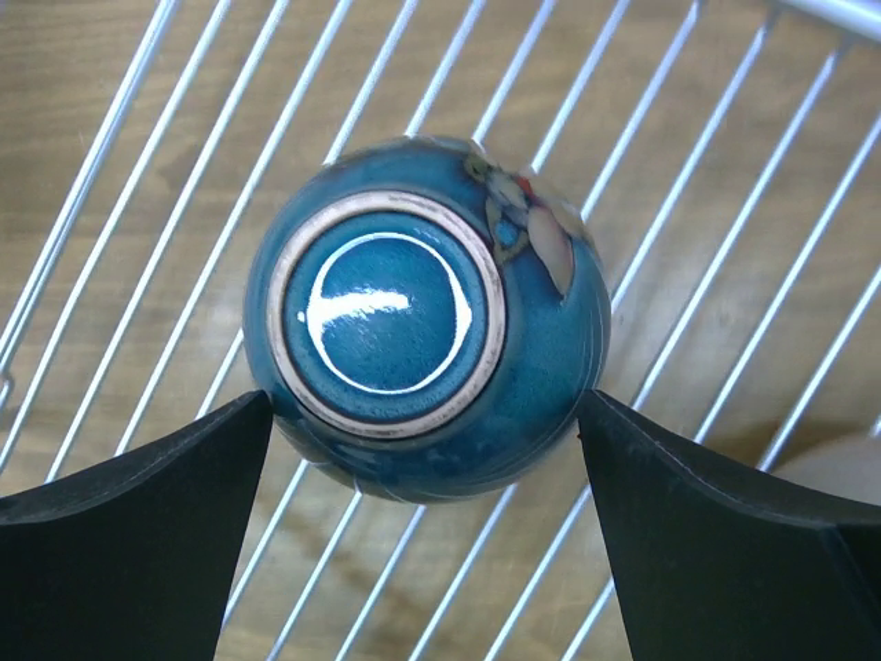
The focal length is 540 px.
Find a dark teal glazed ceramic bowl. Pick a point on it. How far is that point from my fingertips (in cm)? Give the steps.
Where the fingertips would meet: pixel (422, 405), depth ≈ 14.9 cm
Dark teal glazed ceramic bowl: pixel (427, 299), depth ≈ 12.2 cm
Forward = object depth - fingertip depth = 12.2 - 14.9 = -2.7 cm
Right of the fingertips ≈ 0.2 cm
Down from the fingertips ≈ -2.7 cm
Distance = sqrt(forward^2 + right^2 + down^2) = sqrt((-2.7)^2 + 0.2^2 + (-2.7)^2) = 3.8 cm
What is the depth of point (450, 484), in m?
0.136
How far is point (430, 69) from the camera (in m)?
0.243
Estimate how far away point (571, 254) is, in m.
0.137
